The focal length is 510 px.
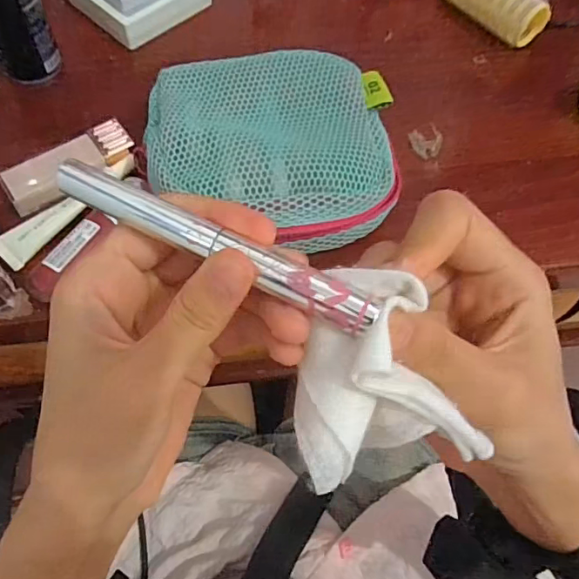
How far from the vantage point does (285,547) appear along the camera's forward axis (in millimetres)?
361

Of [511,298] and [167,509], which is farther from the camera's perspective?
[167,509]

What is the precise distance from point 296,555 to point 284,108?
31.6 cm

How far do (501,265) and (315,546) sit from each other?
0.292m

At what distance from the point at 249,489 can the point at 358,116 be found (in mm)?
301

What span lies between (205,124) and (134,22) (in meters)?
0.157

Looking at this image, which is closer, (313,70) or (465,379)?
(465,379)

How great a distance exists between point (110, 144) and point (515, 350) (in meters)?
0.290

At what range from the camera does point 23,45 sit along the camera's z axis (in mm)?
378

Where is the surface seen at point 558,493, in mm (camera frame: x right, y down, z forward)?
(112, 87, 213)

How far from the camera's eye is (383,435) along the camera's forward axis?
0.528 feet

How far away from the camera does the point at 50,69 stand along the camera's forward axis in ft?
1.313

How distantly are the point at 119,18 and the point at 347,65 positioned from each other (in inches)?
7.39

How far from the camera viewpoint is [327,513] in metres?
0.404

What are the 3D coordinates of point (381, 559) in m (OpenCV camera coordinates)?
(0.073, 0.218, 0.386)

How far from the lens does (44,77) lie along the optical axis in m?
0.400

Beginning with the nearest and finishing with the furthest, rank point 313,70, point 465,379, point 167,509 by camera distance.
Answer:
point 465,379 → point 313,70 → point 167,509

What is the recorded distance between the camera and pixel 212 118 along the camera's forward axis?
331mm

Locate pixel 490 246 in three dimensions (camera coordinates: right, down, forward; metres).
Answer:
(0.064, -0.012, 0.175)

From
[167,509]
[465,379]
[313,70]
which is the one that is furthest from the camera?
[167,509]

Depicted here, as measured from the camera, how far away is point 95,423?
15.3 centimetres

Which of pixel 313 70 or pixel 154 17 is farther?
pixel 154 17

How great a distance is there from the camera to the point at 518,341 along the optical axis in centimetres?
18.1
